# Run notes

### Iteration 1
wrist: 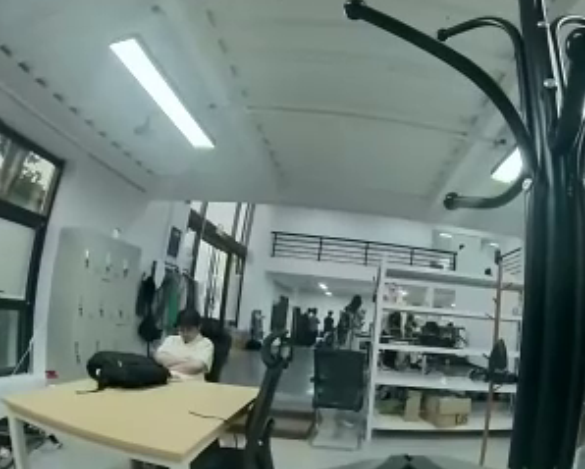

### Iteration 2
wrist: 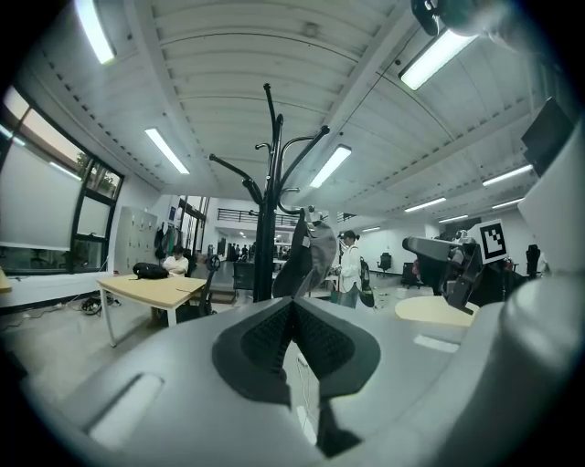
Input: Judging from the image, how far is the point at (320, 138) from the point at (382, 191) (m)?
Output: 3.46m
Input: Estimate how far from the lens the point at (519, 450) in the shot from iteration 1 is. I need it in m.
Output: 0.14m
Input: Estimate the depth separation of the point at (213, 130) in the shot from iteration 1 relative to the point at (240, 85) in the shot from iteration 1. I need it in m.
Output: 0.62m
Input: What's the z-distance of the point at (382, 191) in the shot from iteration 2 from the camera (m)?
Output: 2.90m
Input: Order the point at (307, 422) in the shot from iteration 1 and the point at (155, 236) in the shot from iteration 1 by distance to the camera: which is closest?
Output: The point at (307, 422) in the shot from iteration 1
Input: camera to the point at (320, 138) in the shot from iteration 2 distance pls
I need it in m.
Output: 0.29m
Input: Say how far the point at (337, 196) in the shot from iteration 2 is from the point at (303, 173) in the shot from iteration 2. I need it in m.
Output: 1.70m
